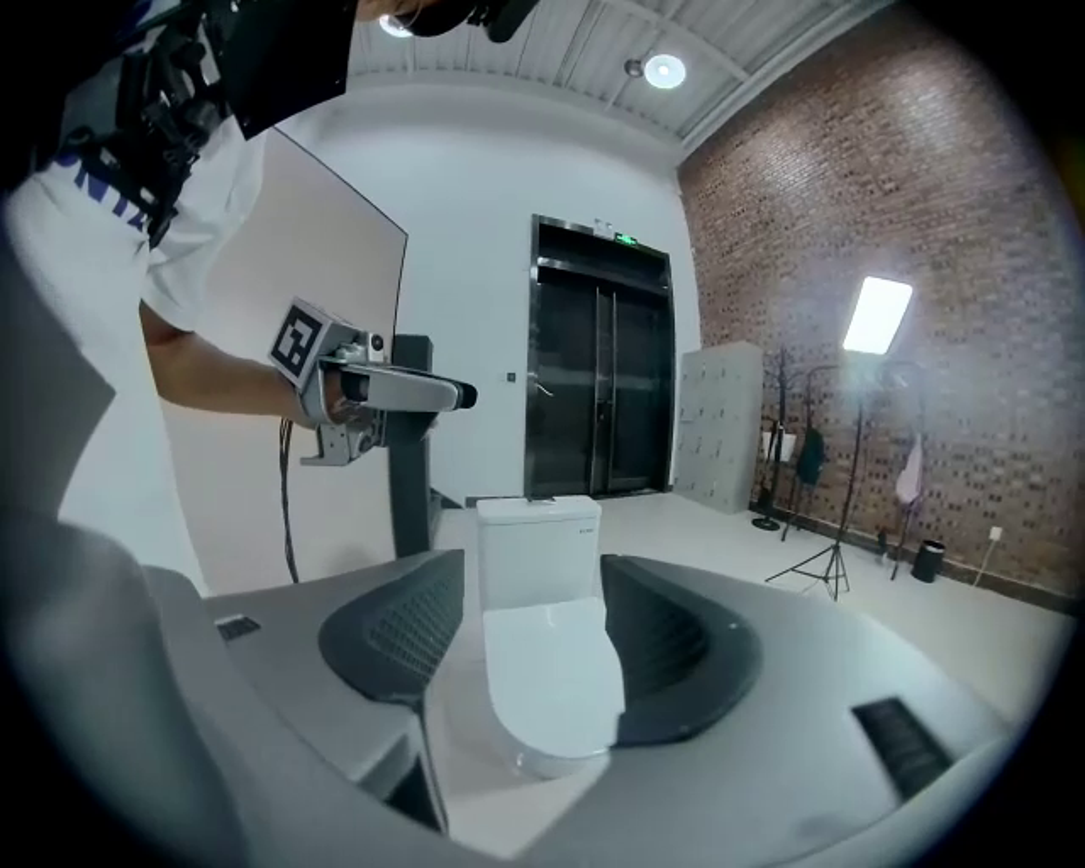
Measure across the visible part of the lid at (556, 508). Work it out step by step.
True size ≈ 34.5 cm
Endpoints: (479, 512), (599, 507)
Apparent size = sqrt((599 - 479)^2 + (512 - 507)^2) = 120 px
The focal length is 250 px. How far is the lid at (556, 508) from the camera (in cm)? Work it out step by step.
Depth = focal length * true size / apparent size = 250 * 34.5 / 120 = 71.9 cm
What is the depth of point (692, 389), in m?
2.836
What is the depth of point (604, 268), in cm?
279.0
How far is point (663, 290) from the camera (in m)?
2.894
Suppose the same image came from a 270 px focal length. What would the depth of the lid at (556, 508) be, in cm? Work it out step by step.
Depth = focal length * true size / apparent size = 270 * 34.5 / 120 = 77.6 cm
